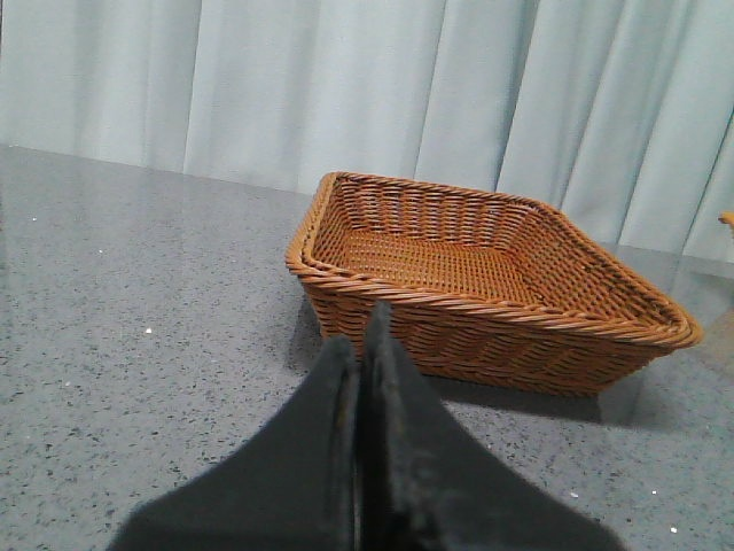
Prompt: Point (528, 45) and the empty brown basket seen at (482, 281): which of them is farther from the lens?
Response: Point (528, 45).

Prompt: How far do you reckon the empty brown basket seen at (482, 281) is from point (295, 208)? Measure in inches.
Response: Roughly 11.6 in.

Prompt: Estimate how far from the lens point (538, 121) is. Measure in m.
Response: Roughly 0.748 m.

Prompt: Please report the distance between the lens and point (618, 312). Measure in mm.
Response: Roughly 387 mm.

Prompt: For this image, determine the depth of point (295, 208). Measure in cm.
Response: Roughly 70.9 cm.

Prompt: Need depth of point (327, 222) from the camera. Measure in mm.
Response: Roughly 458 mm.

